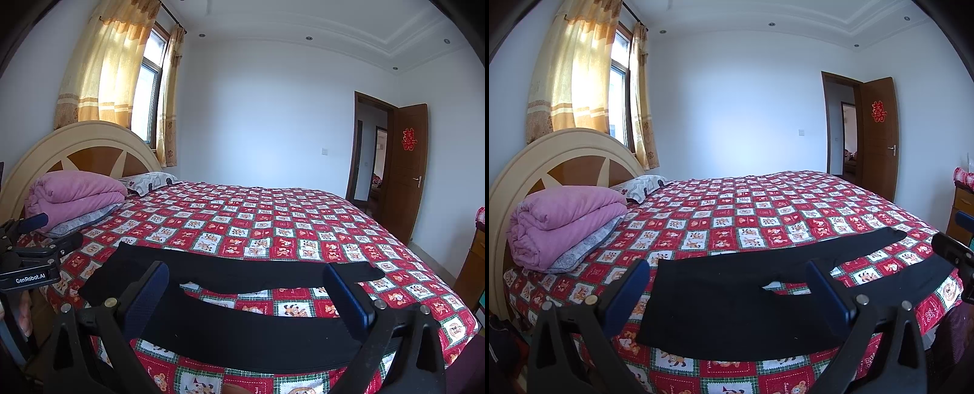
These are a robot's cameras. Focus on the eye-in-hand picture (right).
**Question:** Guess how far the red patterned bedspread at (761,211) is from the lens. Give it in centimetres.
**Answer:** Its depth is about 78.4 centimetres.

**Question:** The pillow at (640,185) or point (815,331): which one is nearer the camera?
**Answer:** Point (815,331).

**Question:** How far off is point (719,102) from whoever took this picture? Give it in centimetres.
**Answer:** The camera is 207.5 centimetres from point (719,102).

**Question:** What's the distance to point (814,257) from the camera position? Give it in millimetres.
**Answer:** The camera is 441 millimetres from point (814,257).

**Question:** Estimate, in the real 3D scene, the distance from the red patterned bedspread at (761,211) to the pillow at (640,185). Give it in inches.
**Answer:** Roughly 29.8 inches.

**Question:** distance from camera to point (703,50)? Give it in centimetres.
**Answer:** 180.1 centimetres.

